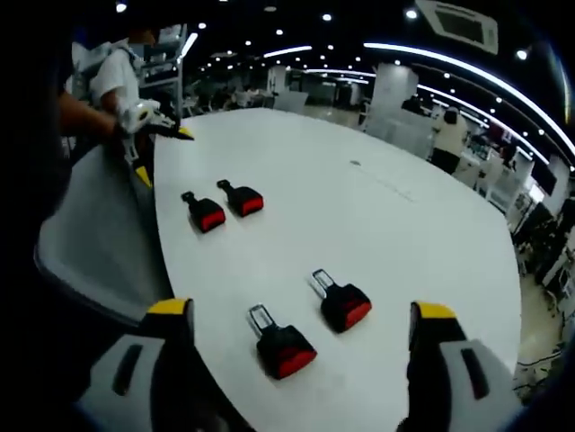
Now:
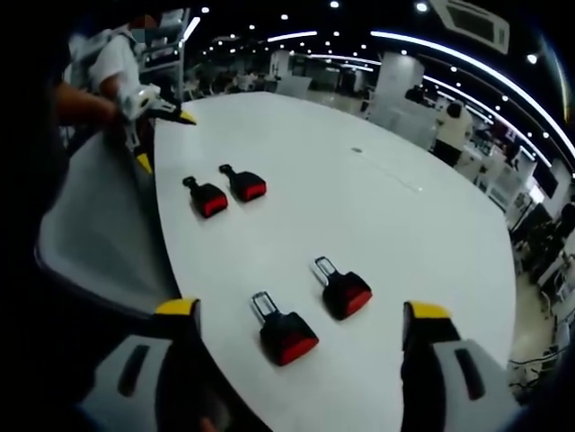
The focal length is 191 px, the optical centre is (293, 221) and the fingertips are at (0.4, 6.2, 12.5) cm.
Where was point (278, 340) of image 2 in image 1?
[275, 353]
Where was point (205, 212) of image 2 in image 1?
[203, 227]
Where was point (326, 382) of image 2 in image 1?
[325, 395]
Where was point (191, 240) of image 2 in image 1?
[190, 254]
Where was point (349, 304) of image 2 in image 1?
[347, 317]
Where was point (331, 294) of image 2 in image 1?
[329, 307]
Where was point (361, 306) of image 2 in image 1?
[360, 318]
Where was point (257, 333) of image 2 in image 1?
[254, 346]
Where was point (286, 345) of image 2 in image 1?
[283, 358]
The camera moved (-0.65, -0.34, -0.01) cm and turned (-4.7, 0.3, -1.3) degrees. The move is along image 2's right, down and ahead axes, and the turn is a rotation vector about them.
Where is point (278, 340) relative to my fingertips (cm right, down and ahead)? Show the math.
Match in image 1: (275, 353)
Lens distortion: too large to triangulate
Estimated depth ≈ 16.2 cm
Right of the camera ≈ -1.5 cm
Down from the camera ≈ 11.7 cm
From the fingertips = (right, down, depth) − fingertips = (-1.5, 11.7, 16.2) − (0.4, 6.2, 12.5) = (-1.9, 5.5, 3.7) cm
Between the fingers? no
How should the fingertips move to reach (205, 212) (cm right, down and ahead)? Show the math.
Match in image 1: (203, 227)
Lens distortion: small
Corrected for the turn = (203, 227) rotated by (4.7, -0.3, 1.3) degrees = (202, 209)
Disparity in x = 202 − 205 = -3 px, too small to triangulate
Estimated depth ≈ 29.1 cm
Right of the camera ≈ -14.5 cm
Down from the camera ≈ -1.4 cm
From the fingertips = (right, down, depth) − fingertips = (-14.5, -1.4, 29.1) − (0.4, 6.2, 12.5) = (-14.9, -7.6, 16.6) cm
Between the fingers? no
